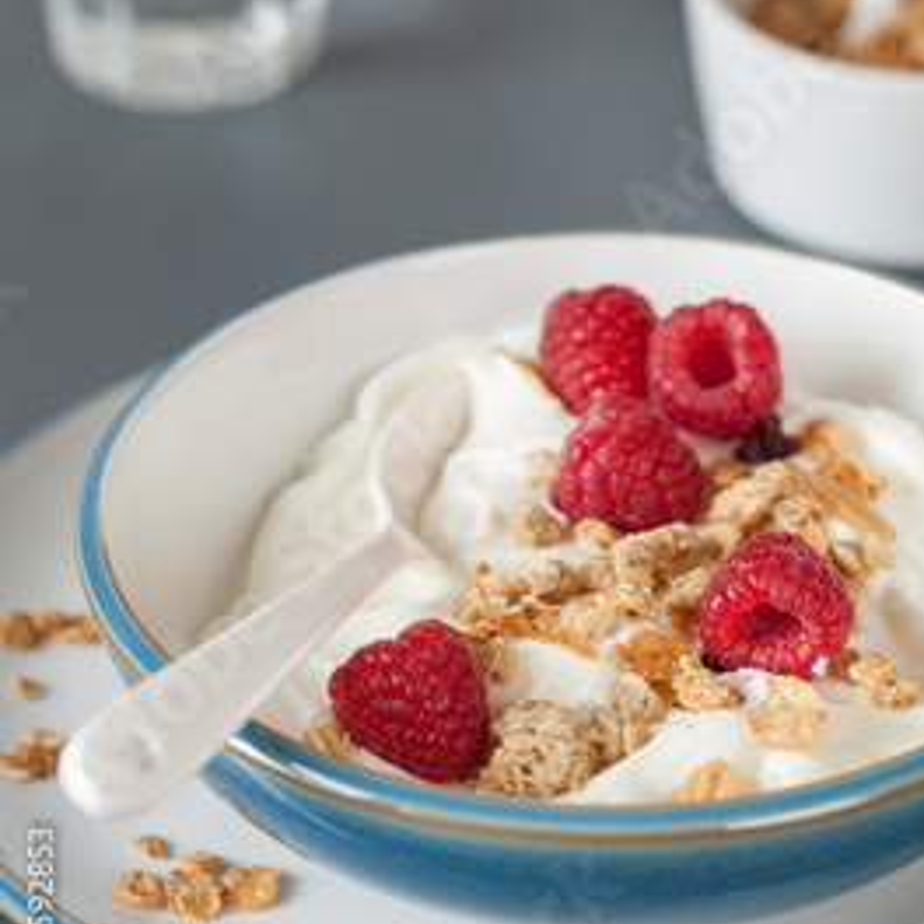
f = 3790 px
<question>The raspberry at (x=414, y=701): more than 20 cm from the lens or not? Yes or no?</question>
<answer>yes</answer>
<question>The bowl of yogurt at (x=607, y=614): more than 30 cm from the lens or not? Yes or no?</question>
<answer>yes</answer>
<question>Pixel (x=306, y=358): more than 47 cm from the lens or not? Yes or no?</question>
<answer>yes</answer>
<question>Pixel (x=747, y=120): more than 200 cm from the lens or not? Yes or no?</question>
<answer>no</answer>
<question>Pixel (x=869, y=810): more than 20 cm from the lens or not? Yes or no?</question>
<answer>yes</answer>
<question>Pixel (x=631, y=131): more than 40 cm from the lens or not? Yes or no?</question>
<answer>yes</answer>
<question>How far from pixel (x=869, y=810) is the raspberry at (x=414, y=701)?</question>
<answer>approx. 6.7 cm</answer>
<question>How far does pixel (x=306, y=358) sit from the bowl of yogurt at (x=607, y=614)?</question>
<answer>approx. 8.6 cm</answer>
